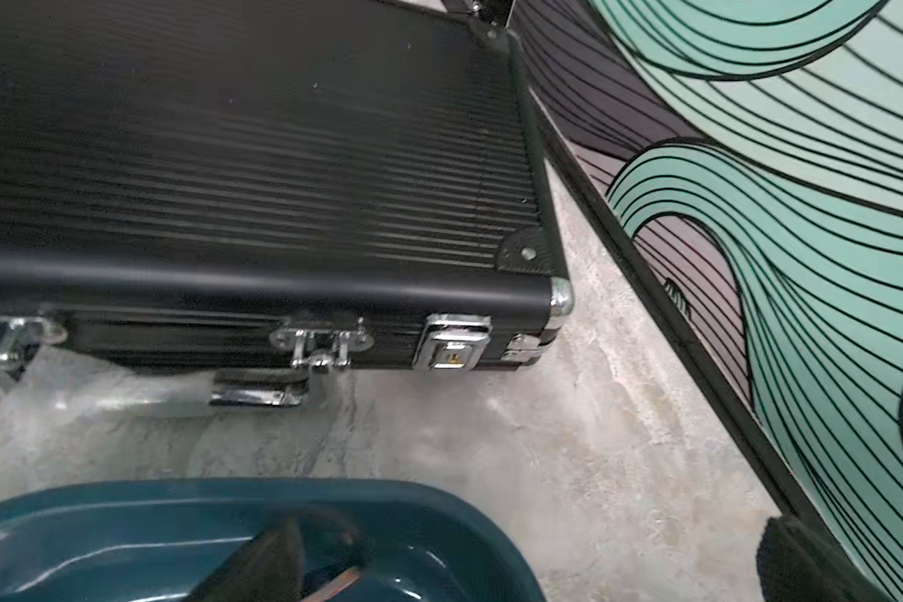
[INFO] the tray at pixel [58, 552] vertical alignment error from the tool axis, hand camera: Down by 39 mm
[INFO] EE-frame vertical error the case at pixel [167, 116]: Up by 57 mm
[INFO] the case at pixel [167, 116] depth (from camera): 189 mm
[INFO] the case at pixel [167, 116] side-to-side offset from the fingertips: Left by 145 mm
[INFO] gripper lateral delta to the tray at pixel [58, 552]: Left by 135 mm
